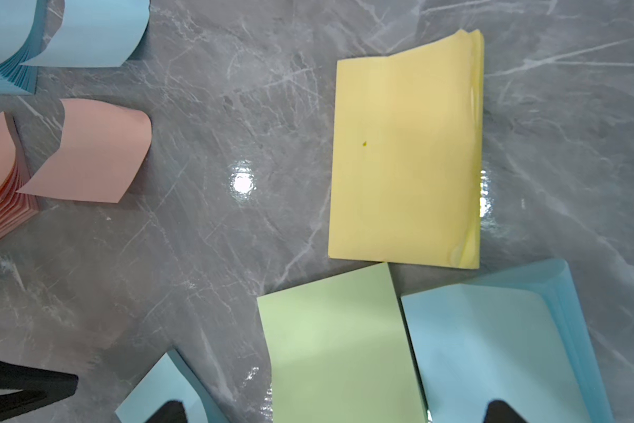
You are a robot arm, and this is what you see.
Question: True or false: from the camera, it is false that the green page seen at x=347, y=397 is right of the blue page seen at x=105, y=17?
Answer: False

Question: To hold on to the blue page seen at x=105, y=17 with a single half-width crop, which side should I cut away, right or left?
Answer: Right

